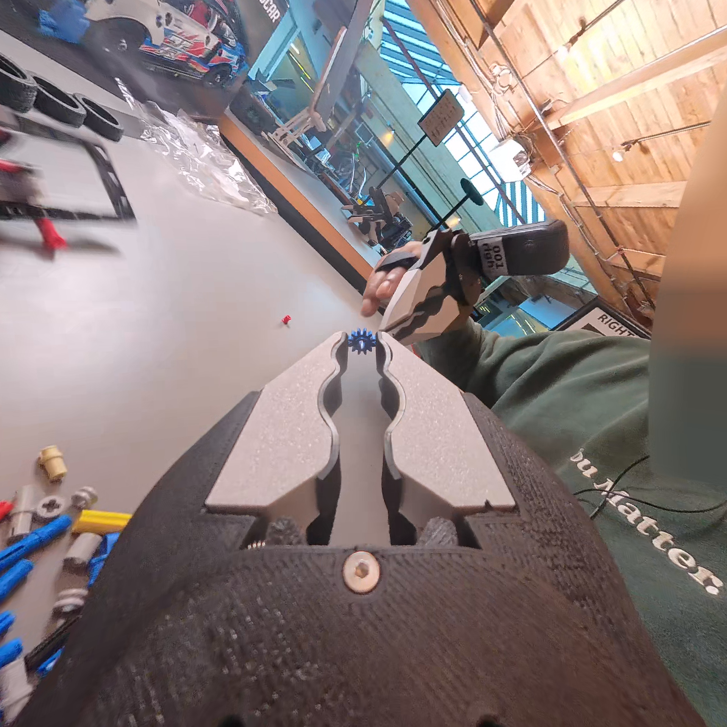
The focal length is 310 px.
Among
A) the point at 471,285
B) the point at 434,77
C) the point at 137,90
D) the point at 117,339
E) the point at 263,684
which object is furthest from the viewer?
the point at 434,77

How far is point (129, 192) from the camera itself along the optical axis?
0.284 metres

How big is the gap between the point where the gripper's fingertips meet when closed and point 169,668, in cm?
12.8

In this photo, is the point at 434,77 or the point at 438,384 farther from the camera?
the point at 434,77

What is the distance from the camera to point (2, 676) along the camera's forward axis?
0.080 m

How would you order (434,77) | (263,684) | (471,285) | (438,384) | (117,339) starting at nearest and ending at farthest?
(263,684)
(438,384)
(117,339)
(471,285)
(434,77)

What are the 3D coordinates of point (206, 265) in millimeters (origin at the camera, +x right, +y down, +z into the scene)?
(-155, -97, 300)

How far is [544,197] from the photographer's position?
490.5 centimetres

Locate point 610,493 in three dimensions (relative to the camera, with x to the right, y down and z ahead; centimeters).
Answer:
(21.0, 11.0, 25.9)

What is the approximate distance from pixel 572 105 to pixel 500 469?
5.290 m

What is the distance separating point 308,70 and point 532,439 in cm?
207.2

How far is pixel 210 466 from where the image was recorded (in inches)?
2.83

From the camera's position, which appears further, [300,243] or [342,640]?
[300,243]

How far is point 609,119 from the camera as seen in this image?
347.8cm

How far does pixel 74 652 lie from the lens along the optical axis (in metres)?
0.045

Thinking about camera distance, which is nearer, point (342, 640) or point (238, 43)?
point (342, 640)

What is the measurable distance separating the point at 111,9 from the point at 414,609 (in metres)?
0.611

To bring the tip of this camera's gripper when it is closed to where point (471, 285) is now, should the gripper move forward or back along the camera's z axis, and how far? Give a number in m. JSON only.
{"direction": "forward", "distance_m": 0.162}

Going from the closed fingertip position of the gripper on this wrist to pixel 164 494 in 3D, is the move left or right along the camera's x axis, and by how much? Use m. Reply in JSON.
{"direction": "left", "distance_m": 0.043}

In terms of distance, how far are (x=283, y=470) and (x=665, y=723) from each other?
6.9 cm

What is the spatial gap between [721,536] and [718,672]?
0.079 metres

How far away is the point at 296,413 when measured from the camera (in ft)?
0.286

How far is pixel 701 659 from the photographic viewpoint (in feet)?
0.576

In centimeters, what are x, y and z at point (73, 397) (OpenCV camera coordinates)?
(-13.2, 1.5, 13.8)

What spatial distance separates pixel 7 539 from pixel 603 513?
13.91 inches

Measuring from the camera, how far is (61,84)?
32.5 centimetres

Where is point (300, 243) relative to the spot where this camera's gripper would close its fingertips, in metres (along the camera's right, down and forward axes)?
(-0.133, -0.238, 0.489)
